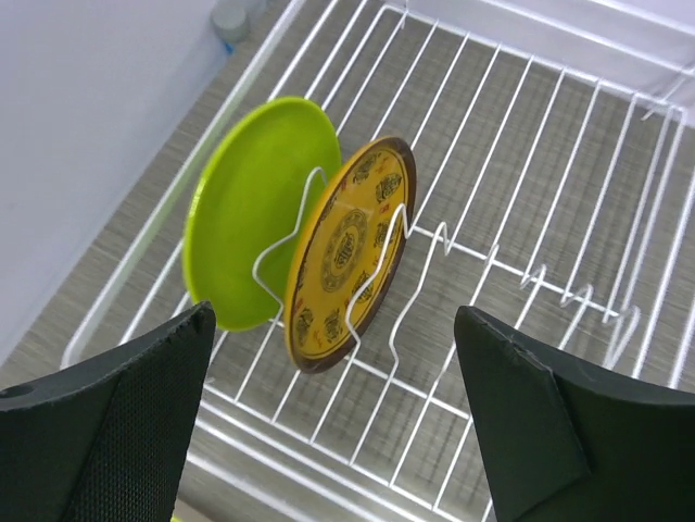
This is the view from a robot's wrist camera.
Please say which way the rack located at 604,305 must be moved horizontally for it to be centred in this photo.
left

Toward the yellow patterned plate located at 343,236: must the rack located at 604,305 shift left or right in the frame?
left

Is the gap between the gripper fingertips and the lime green plate located at 247,198 at most 0.2 meters, measured in a straight line? Write 1 for yes and 0 for no.
1

To get to the rack located at 604,305, does the lime green plate located at 247,198 need to travel up or down in the frame?
down

